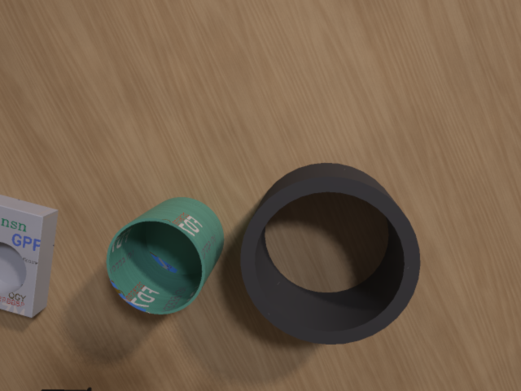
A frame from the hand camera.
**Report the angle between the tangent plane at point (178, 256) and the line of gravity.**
90°

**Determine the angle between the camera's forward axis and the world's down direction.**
14°

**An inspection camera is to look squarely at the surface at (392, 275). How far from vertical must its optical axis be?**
90°

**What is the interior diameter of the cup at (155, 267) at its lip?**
5cm

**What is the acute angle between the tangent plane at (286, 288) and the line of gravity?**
0°

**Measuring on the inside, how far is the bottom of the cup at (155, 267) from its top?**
5cm

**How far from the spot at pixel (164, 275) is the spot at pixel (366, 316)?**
13cm

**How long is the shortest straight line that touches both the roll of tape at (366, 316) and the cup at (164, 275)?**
2cm

